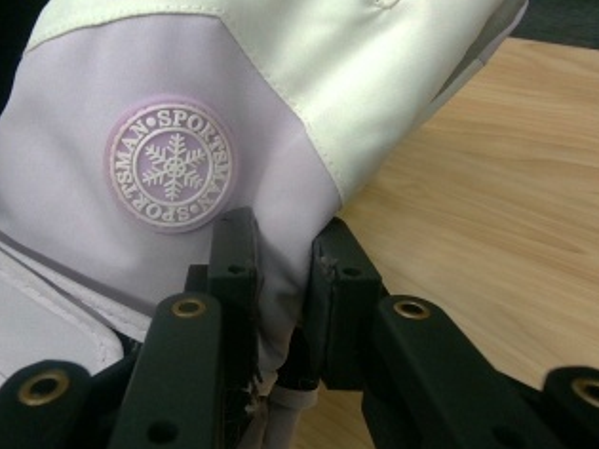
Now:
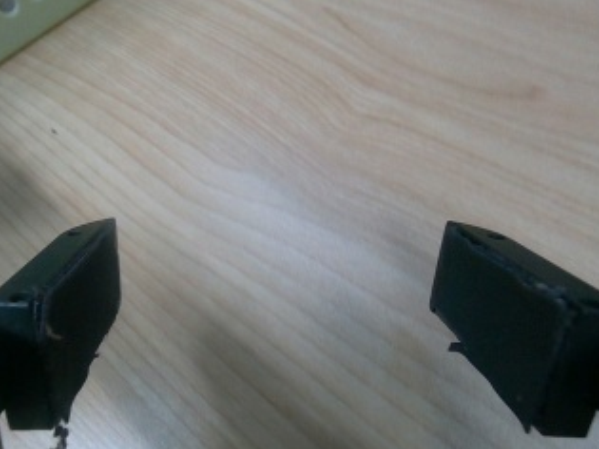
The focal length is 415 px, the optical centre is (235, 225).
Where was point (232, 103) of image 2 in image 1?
hidden
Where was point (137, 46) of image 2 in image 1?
hidden
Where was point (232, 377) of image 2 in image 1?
out of view
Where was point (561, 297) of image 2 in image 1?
on the gripper
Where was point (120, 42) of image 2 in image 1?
hidden
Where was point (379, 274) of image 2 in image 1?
out of view
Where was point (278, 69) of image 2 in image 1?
hidden
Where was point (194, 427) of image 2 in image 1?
out of view
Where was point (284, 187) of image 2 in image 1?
out of view
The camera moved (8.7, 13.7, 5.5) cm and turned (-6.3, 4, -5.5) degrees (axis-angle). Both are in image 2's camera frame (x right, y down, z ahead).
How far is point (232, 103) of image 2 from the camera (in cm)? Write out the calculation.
Match in image 1: hidden, so can't triangulate
Depth ≈ 17.4 cm
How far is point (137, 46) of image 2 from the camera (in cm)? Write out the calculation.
Match in image 1: hidden, so can't triangulate
Depth ≈ 20.2 cm
